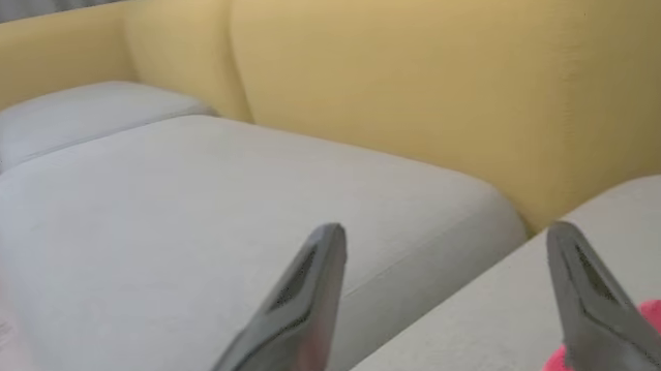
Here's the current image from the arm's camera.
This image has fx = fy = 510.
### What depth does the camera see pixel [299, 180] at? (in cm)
I'd say 80.1cm.

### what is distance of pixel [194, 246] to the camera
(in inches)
It's about 26.0in away.

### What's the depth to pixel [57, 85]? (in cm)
I'd estimate 246.6cm.

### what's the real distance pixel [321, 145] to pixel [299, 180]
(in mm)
My estimate is 205mm.

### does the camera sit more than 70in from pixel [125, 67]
yes

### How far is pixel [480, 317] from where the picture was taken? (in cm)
Roughly 39.4cm.

